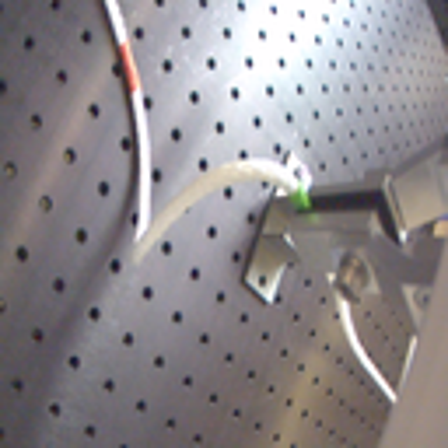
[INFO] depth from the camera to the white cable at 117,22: 201 mm
